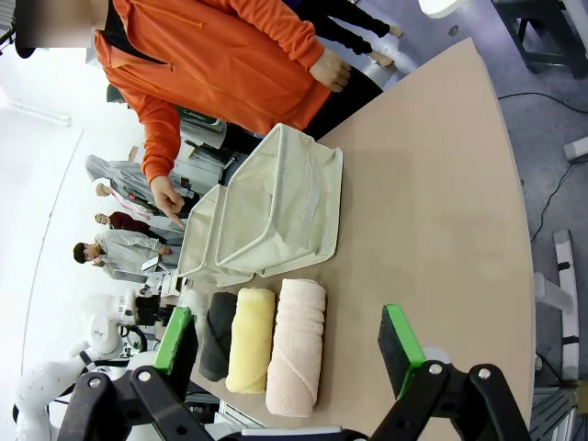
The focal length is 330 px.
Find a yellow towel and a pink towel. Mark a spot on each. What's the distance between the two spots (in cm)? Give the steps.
Yellow towel: at (255, 303), depth ≈ 64.0 cm
Pink towel: at (295, 367), depth ≈ 46.1 cm
Difference across the image ≈ 9.5 cm
Depth difference = 64.0 − 46.1 = 17.9 cm
Distance = √(difference across the image² + depth difference²) = √(9.5² + 17.9²) = 20.3 cm
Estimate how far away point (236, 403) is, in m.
0.700
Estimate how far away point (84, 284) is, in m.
4.243
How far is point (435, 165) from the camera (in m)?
0.412
